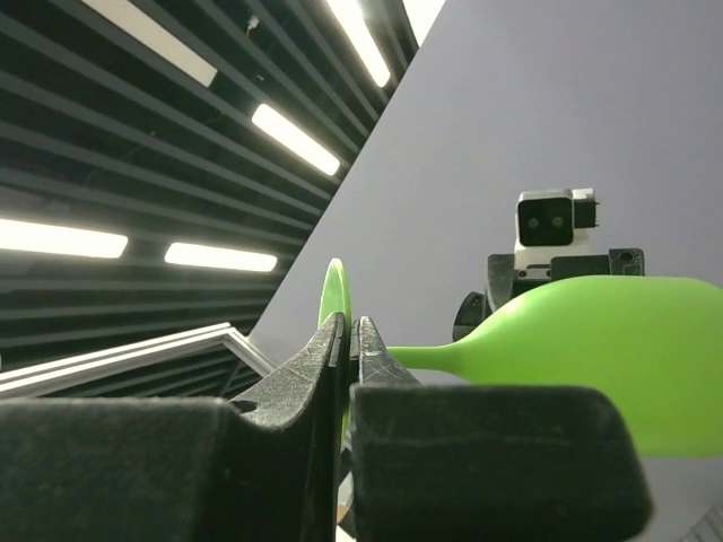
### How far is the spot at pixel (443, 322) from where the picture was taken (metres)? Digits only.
0.85

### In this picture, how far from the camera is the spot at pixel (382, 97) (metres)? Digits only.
3.62

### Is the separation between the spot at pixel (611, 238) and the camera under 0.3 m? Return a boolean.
false

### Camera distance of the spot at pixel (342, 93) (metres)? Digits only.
3.03

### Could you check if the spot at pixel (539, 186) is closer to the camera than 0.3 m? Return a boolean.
false

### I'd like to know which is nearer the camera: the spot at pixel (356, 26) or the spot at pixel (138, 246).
spot at pixel (138, 246)

